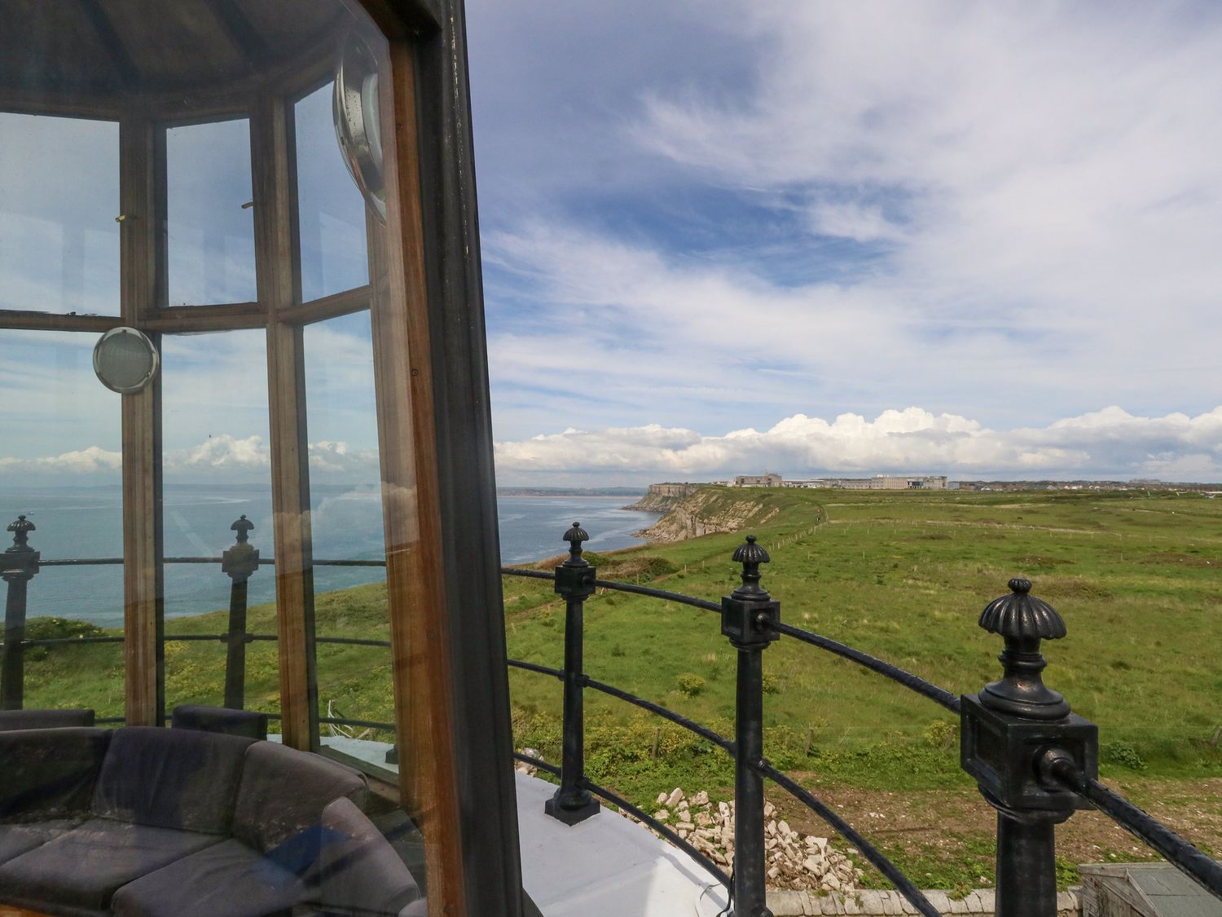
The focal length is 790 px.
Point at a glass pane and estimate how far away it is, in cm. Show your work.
Location: (349, 540)
Edge pixels: (337, 320), (359, 757)
Size in the image = sqrt((359 - 337)^2 + (757 - 320)^2) = 438 px
Physical size: about 160.0 cm
Depth = focal length * physical size / size in the image = 790 * 160.0 / 438 = 288.6 cm
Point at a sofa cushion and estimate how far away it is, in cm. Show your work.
Location: (171, 779)
Edge pixels: (98, 780), (239, 777)
Size in the image = sqrt((239 - 98)^2 + (780 - 777)^2) = 141 px
Physical size: about 45.5 cm
Depth = focal length * physical size / size in the image = 790 * 45.5 / 141 = 254.9 cm
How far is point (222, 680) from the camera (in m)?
2.59
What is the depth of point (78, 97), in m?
2.21
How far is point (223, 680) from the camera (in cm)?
259.2
